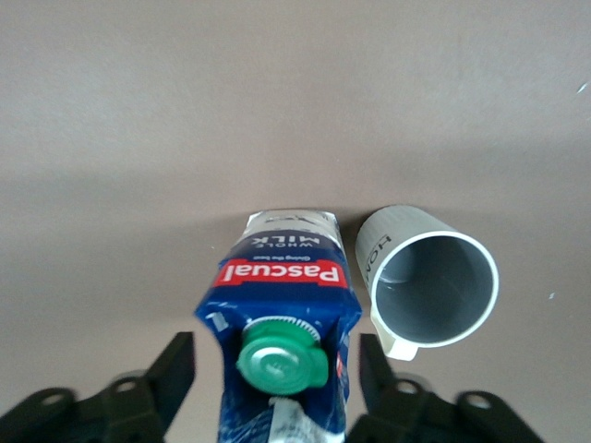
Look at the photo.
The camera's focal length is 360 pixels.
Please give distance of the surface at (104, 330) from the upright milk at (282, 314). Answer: about 289 millimeters
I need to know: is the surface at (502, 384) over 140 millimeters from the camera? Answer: yep
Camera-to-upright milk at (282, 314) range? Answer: about 135 millimeters
